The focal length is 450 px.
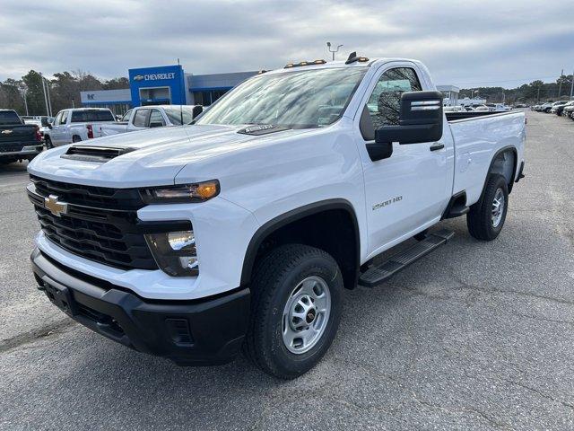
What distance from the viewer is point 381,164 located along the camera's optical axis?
3.29 metres

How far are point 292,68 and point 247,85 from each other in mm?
483

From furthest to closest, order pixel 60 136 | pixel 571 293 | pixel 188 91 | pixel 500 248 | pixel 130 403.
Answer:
pixel 188 91 > pixel 60 136 > pixel 500 248 > pixel 571 293 > pixel 130 403

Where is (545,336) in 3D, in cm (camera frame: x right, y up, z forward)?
(196, -92, 340)

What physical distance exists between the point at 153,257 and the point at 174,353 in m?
0.52

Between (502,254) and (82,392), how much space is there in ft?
14.9

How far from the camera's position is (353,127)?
312 cm

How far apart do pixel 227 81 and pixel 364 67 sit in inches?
1891

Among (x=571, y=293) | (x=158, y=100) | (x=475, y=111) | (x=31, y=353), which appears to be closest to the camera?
(x=31, y=353)

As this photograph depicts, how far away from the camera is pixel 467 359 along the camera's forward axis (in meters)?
3.11

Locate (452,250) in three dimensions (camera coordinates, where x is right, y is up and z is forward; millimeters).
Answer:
(2009, -419, 5441)

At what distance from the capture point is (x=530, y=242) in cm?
563

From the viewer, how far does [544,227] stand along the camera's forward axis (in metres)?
6.29

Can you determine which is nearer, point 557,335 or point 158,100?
point 557,335

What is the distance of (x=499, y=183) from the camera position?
5434mm

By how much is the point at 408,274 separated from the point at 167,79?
40.5 meters

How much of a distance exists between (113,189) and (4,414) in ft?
5.33

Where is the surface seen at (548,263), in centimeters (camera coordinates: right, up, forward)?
(286, -53, 491)

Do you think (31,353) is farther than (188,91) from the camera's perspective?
No

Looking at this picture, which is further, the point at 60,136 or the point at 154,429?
the point at 60,136

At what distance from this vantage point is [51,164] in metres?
2.78

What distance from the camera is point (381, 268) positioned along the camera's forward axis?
3.67 meters

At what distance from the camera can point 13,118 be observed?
1420 centimetres
